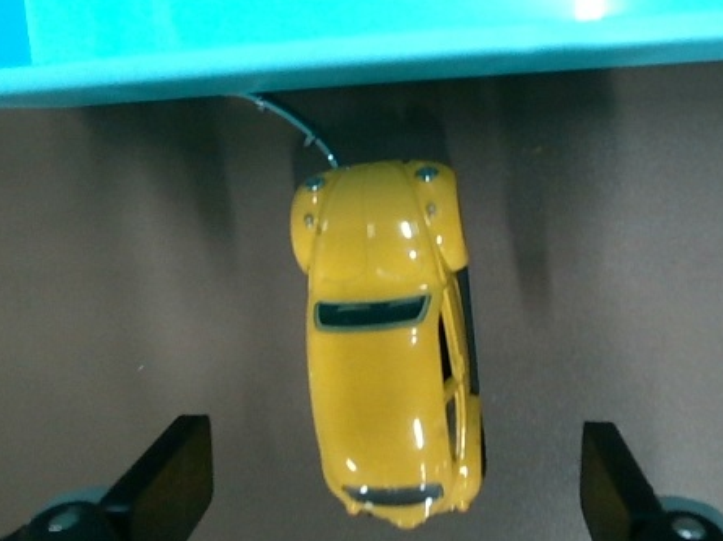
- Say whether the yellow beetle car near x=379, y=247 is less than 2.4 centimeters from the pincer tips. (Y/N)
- N
